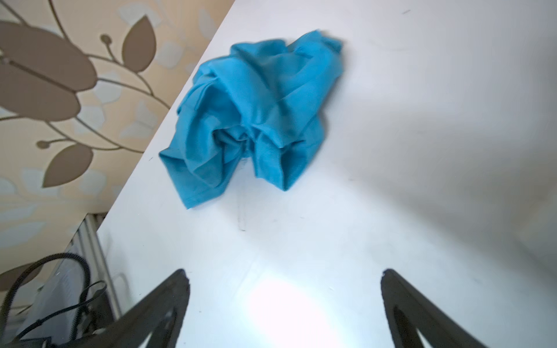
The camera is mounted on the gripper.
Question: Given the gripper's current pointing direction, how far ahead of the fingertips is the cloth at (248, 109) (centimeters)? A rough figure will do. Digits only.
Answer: 17

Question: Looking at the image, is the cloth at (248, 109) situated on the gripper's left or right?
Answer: left

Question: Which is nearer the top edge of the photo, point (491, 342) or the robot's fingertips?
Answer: the robot's fingertips

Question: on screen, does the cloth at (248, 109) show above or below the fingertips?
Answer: above

